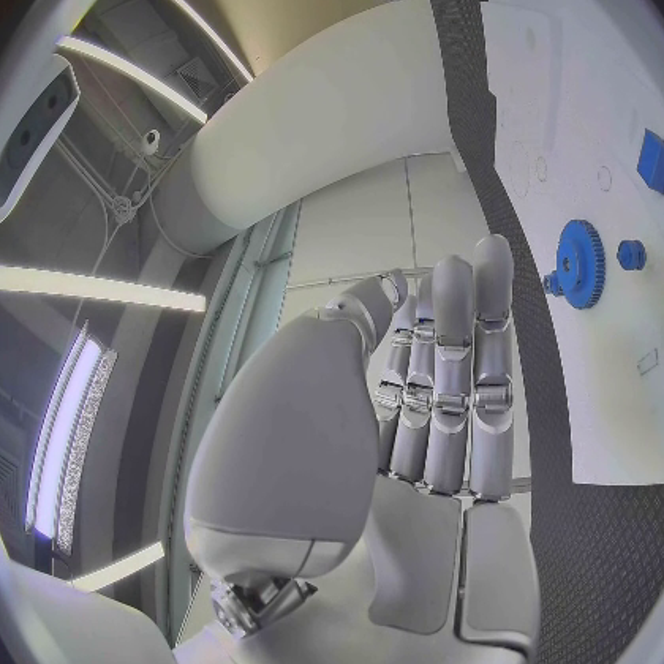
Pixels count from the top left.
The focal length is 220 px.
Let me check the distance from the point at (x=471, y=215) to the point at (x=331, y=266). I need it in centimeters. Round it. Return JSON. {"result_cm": 88}
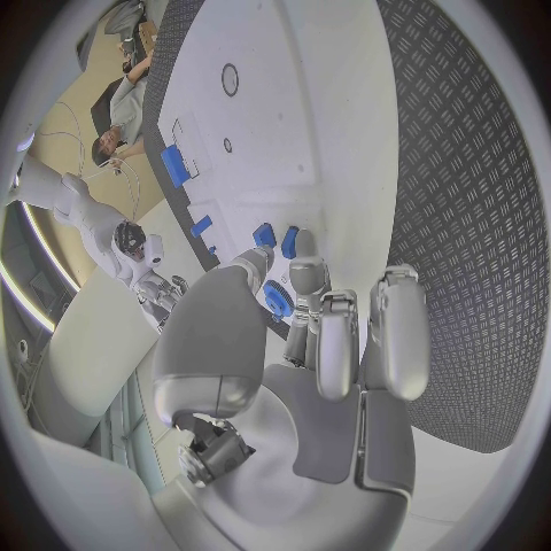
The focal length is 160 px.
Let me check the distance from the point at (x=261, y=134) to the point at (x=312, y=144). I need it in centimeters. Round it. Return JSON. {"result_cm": 4}
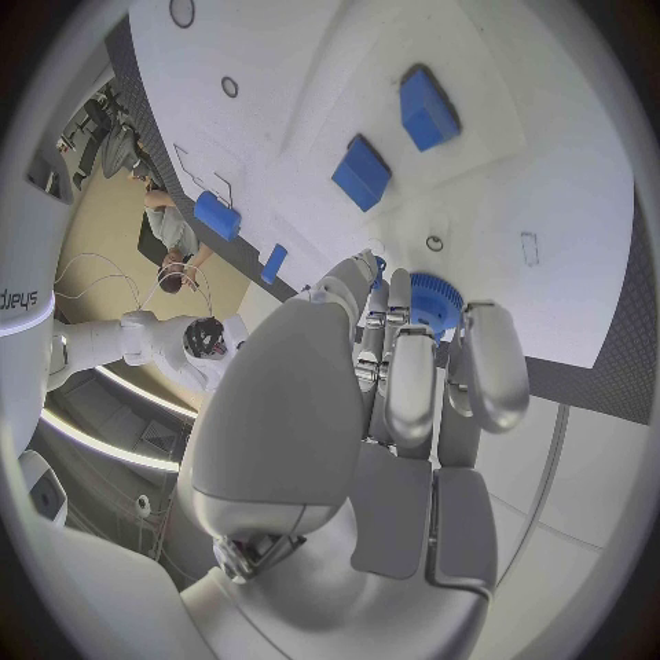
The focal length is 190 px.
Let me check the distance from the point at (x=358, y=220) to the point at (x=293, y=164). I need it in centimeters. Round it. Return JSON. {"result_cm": 5}
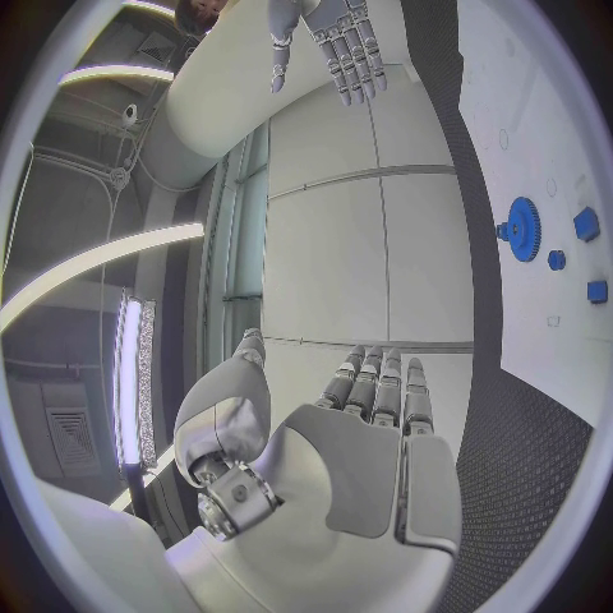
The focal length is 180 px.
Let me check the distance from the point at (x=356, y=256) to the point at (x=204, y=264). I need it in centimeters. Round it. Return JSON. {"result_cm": 134}
